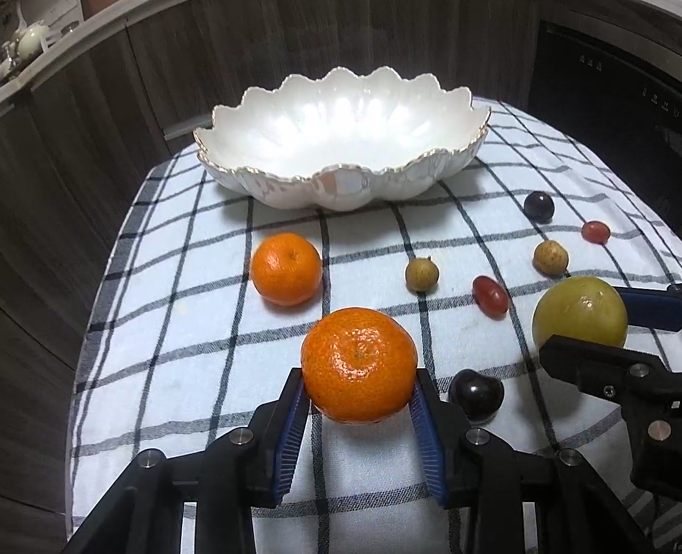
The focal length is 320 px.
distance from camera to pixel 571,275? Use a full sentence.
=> The distance from the camera to pixel 571,275 is 7.7 inches.
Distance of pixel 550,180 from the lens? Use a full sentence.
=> From where the picture was taken, pixel 550,180 is about 10.8 inches away.
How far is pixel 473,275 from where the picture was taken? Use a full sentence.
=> The picture puts pixel 473,275 at a depth of 8.2 inches.
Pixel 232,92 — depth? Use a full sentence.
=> The camera depth at pixel 232,92 is 25.1 inches.
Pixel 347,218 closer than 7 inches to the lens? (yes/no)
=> No.
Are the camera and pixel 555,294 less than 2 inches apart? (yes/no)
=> No.
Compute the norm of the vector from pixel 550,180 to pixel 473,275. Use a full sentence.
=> A straight line from pixel 550,180 to pixel 473,275 would be 7.0 inches long.
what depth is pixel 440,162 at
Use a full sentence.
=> The distance from the camera to pixel 440,162 is 8.1 inches.
